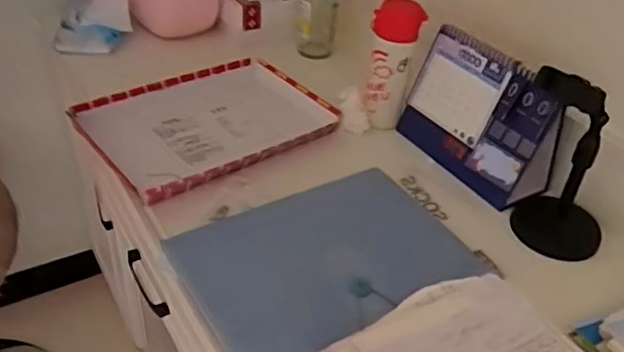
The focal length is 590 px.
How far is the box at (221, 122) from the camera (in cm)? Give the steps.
Edges: (105, 162), (325, 100)
Real span: about 34.9 cm
Span in pixels = sqrt((325 - 105)^2 + (162 - 100)^2) = 229 px
Distance = focal length * real span / span in pixels = 590 * 34.9 / 229 = 89.9 cm
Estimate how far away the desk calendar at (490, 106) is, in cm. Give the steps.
Edges: (418, 72), (552, 174)
Real span: about 23.8 cm
Span in pixels = sqrt((552 - 418)^2 + (174 - 72)^2) = 168 px
Distance = focal length * real span / span in pixels = 590 * 23.8 / 168 = 83.6 cm
